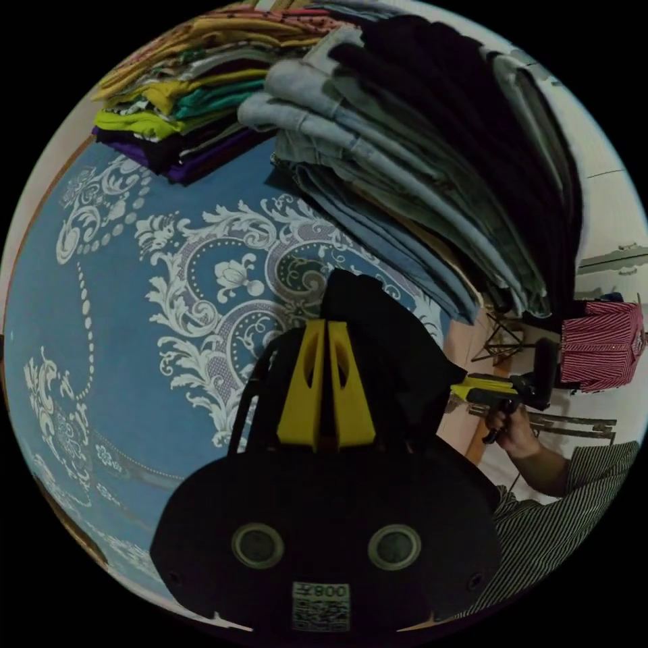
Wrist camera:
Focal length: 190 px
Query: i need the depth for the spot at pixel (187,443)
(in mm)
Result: 175 millimeters from the camera.
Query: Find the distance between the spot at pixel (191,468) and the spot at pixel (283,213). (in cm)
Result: About 37.4 centimeters, straight-line.
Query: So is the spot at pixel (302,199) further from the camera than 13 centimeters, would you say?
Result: Yes.
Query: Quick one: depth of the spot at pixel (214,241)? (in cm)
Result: Somewhere near 20.3 centimeters.
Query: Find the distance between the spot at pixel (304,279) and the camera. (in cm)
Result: The camera is 23.9 centimeters from the spot at pixel (304,279).
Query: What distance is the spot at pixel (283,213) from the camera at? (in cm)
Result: It's 23.8 centimeters away.
